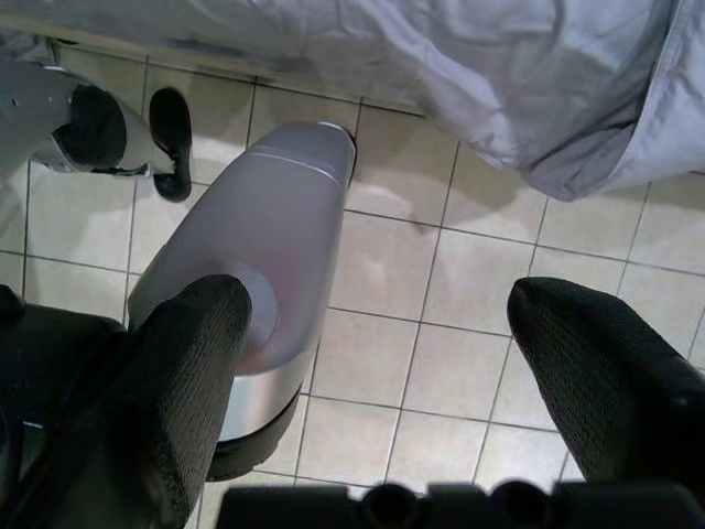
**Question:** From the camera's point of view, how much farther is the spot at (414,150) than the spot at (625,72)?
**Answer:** around 37 centimeters

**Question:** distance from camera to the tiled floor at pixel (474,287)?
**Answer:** around 80 centimeters

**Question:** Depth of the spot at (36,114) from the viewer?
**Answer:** around 35 centimeters

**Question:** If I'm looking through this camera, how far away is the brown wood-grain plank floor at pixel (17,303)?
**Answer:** no brown wood-grain plank floor visible

